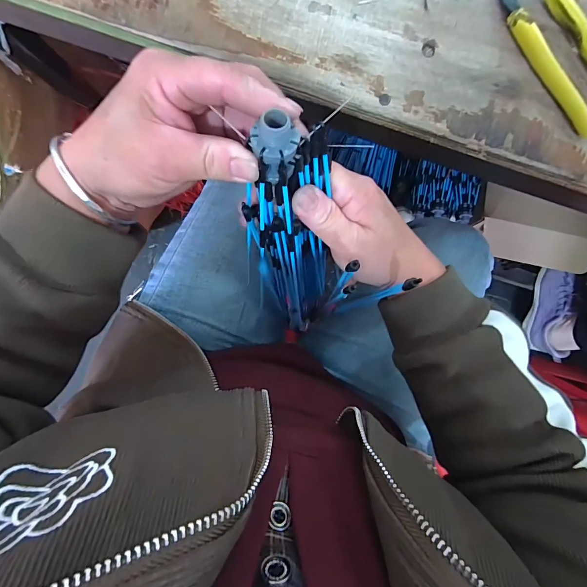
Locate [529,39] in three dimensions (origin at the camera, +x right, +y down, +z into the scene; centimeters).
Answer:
(17.2, -18.4, 23.6)

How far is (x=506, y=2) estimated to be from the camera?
24.1cm

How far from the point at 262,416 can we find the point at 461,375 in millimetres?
137

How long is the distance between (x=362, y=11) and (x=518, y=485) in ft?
1.142

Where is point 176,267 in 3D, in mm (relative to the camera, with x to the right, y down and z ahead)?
(-124, -31, 381)

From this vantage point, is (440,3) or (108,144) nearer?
(108,144)

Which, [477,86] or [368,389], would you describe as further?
[368,389]

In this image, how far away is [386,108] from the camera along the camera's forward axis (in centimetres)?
24.6

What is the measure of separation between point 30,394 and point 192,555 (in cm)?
20.3

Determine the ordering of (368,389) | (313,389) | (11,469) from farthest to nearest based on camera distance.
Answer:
(368,389), (313,389), (11,469)

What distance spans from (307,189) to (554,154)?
0.658ft

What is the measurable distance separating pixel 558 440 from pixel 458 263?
0.195 metres

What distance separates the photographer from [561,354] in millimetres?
807

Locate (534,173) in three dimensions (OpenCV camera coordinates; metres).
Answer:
(0.186, -0.094, 0.257)

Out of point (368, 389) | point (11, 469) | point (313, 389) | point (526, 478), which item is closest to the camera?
point (11, 469)

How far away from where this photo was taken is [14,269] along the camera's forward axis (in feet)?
0.651

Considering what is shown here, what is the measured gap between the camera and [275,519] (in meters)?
0.168

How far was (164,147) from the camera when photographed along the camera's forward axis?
6.74 inches

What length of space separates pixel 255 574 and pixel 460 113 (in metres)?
0.295

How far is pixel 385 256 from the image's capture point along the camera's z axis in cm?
21.9

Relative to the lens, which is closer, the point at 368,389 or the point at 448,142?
the point at 448,142

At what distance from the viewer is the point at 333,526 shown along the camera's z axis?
0.530 ft

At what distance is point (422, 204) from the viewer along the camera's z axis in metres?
0.746
